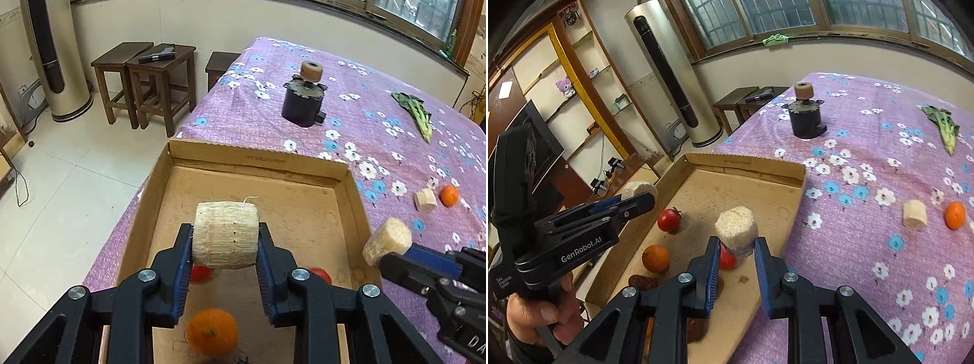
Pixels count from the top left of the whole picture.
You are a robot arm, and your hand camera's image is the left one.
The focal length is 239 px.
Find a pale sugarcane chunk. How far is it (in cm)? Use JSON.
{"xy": [225, 235], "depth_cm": 10.2}
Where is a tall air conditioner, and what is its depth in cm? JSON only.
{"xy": [49, 20], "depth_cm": 97.4}
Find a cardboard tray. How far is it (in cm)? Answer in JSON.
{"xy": [257, 159], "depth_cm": 24.3}
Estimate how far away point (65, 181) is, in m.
1.161
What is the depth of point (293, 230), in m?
0.220
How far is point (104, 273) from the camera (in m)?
0.179
